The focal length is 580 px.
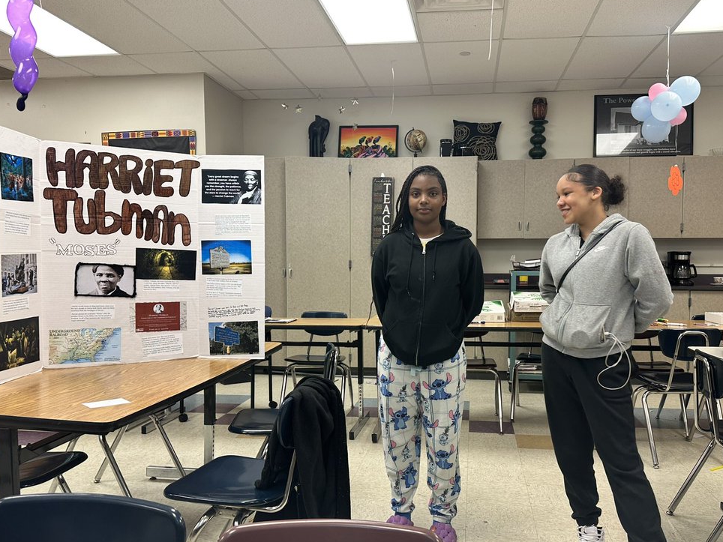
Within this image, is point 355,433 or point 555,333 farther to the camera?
point 355,433

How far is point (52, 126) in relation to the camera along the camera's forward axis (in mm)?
6622

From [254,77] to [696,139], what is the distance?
4.90 meters

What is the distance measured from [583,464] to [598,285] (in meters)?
0.72

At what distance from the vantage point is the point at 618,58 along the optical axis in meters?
5.50

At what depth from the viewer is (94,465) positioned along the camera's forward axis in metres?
3.66

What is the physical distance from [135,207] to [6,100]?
5105mm

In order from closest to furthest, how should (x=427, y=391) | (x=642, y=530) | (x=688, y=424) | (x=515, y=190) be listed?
(x=642, y=530)
(x=427, y=391)
(x=688, y=424)
(x=515, y=190)

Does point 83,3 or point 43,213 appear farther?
point 83,3

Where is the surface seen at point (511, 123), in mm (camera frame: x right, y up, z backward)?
(1741, 1711, -6748)

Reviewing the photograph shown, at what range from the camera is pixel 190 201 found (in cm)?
295

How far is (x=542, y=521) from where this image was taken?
9.00 ft

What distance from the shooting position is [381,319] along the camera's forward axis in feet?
7.93

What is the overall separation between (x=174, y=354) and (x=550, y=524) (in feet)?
6.63

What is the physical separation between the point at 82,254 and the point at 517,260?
5.05 metres

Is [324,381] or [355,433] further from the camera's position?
[355,433]

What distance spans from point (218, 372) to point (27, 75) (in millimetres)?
1518

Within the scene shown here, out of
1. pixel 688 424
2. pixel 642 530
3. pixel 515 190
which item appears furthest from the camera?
pixel 515 190

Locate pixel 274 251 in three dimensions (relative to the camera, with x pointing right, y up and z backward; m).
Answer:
(-0.99, 0.22, -6.78)

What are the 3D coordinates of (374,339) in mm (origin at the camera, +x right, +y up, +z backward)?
(150, -759, -6432)

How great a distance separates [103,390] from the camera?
230 centimetres

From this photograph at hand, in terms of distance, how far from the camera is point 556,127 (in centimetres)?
665

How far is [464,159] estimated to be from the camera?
6359mm
